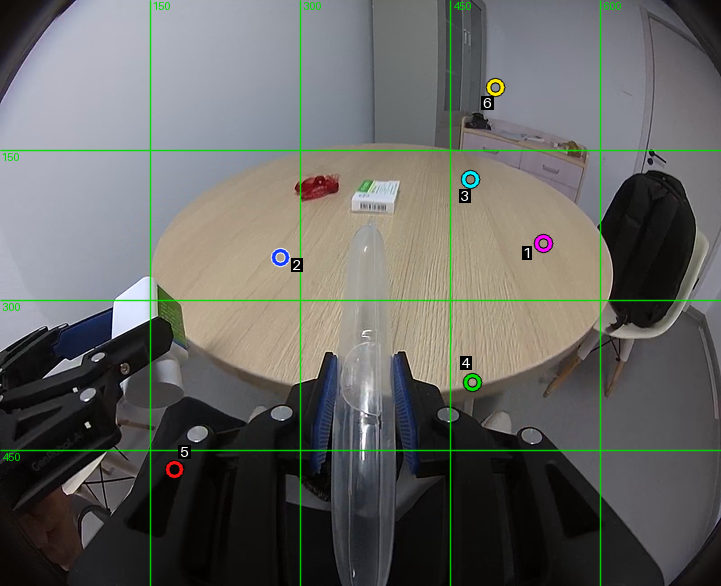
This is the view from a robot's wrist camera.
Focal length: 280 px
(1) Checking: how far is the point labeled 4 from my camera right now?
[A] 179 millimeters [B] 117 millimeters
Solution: A
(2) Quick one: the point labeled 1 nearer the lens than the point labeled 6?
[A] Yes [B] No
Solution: A
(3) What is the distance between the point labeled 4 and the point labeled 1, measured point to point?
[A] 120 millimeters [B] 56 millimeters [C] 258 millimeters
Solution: C
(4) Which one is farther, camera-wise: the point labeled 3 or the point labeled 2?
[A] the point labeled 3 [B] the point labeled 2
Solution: A
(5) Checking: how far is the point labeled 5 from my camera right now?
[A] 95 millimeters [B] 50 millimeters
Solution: B
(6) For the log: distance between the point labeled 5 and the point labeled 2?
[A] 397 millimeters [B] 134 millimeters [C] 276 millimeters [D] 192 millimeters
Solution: C
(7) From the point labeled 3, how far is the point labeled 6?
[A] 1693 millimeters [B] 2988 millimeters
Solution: A
